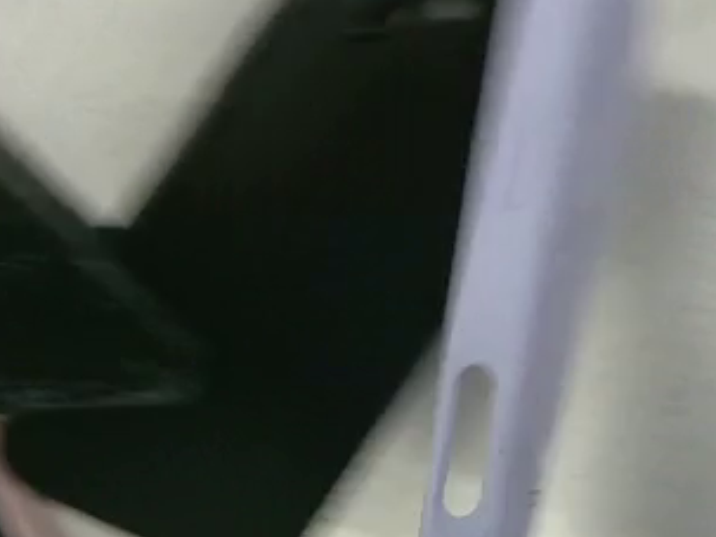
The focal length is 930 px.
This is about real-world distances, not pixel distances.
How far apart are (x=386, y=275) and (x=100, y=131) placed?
5.79 inches

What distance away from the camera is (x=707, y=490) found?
226 millimetres

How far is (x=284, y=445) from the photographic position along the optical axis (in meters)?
0.193

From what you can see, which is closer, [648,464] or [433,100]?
[433,100]

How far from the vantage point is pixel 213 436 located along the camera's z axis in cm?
19.1

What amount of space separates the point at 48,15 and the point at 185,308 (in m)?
0.161

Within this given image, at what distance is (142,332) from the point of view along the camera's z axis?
174mm

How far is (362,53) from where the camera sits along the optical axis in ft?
0.550

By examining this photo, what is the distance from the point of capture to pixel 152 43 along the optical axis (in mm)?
285

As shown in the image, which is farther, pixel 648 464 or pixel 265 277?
pixel 648 464

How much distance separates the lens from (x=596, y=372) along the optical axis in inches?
9.26

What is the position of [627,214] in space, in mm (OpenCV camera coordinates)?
(68, -14, 230)

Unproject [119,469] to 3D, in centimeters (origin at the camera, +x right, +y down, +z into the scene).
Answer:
(-4.7, 4.0, 19.4)

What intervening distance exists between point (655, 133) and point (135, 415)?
0.453ft

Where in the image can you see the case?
[532, 240]

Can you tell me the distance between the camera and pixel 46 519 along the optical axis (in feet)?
1.001

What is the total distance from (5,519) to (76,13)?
0.159 meters

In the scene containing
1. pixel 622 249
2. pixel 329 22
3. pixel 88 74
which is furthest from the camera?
pixel 88 74
